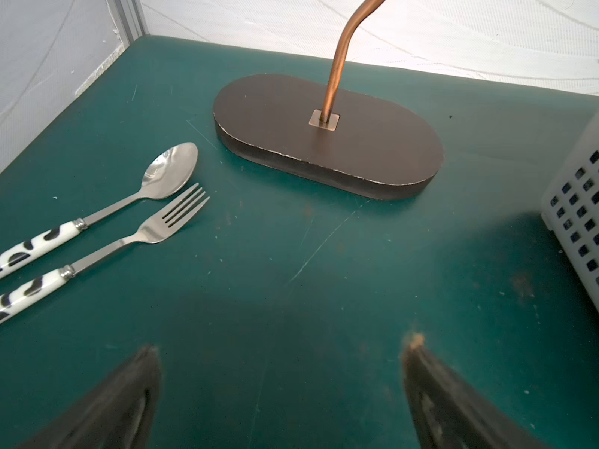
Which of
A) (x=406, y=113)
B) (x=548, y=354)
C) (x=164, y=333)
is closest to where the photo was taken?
(x=164, y=333)

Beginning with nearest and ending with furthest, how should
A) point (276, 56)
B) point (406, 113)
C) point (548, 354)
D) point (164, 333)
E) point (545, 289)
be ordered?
point (164, 333) < point (548, 354) < point (545, 289) < point (406, 113) < point (276, 56)

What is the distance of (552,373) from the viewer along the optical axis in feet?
0.516

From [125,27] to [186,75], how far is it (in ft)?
0.420

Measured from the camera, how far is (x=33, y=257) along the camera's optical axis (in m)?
0.146

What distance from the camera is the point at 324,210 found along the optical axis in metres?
0.202

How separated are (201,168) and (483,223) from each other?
0.238m

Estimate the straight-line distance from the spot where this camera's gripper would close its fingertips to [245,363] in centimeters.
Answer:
5.4

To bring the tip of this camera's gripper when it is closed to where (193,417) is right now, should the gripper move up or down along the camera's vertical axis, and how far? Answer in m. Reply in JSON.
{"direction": "down", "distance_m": 0.040}

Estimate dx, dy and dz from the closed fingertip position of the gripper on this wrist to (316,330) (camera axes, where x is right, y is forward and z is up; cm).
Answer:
(1.5, 5.6, -1.1)

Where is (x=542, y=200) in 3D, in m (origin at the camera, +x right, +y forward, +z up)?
(0.204, 0.224, 0.019)

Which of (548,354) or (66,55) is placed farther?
(66,55)

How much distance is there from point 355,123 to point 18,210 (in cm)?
27.6

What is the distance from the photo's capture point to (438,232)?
0.669ft

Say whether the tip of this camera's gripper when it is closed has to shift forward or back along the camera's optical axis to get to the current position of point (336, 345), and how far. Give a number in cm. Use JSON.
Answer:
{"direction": "forward", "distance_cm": 5.3}

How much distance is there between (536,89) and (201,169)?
445 millimetres

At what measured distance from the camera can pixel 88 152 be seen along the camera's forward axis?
0.679ft

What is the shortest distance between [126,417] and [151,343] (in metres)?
0.063

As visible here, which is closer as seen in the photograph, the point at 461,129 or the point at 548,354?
the point at 548,354

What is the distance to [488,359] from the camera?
157mm

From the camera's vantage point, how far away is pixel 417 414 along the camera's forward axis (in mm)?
94

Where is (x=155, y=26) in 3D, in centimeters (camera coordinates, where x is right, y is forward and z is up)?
(-20.6, 34.2, 26.5)

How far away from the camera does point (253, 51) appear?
34.0 cm

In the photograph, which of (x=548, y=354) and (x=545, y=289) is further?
(x=545, y=289)

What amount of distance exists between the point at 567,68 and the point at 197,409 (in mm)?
556

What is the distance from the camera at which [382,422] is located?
133 millimetres

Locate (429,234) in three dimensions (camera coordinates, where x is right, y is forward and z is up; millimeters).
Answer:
(100, 202, -7)
